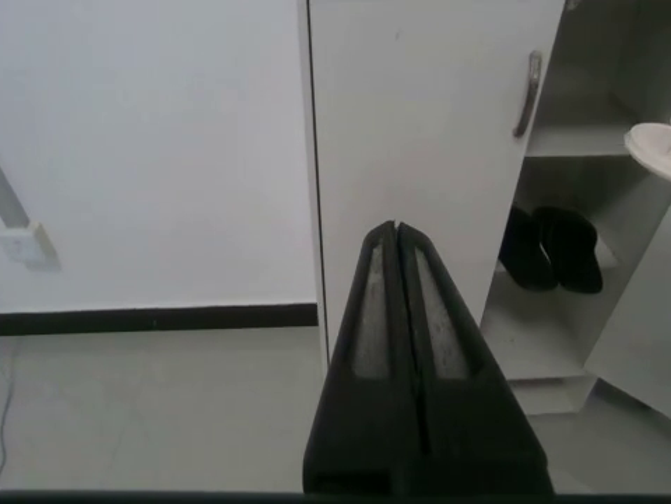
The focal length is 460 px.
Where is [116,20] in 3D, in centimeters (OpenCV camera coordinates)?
(-31.7, -33.6, 68.3)

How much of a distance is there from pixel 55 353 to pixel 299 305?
555mm

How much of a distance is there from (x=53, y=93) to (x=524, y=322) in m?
0.93

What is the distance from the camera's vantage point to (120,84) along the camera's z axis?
0.74 m

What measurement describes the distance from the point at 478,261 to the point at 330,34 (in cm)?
35.5

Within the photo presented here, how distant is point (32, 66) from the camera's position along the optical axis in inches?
28.36

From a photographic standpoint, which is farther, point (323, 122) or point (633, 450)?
point (633, 450)

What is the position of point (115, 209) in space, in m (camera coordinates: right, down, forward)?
(-0.415, -0.080, 0.885)

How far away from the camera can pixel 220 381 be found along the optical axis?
98.3 cm

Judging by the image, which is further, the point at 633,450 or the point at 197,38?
the point at 633,450

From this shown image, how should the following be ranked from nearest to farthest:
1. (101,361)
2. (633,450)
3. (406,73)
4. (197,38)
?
(406,73) < (197,38) < (633,450) < (101,361)

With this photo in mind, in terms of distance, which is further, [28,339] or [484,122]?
[28,339]

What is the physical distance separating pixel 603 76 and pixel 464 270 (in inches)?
16.90

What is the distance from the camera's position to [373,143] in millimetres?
499

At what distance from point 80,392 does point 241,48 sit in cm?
76.8

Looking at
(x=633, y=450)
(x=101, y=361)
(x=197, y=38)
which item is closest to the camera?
(x=197, y=38)

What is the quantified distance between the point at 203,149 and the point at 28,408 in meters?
0.65

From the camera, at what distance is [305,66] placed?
0.44 metres

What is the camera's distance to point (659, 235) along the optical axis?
609mm

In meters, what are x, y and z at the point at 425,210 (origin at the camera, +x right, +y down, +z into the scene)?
(0.112, -0.051, 0.562)

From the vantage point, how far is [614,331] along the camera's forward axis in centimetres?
72.7

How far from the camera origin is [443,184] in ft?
1.77

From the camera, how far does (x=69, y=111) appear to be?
0.76m
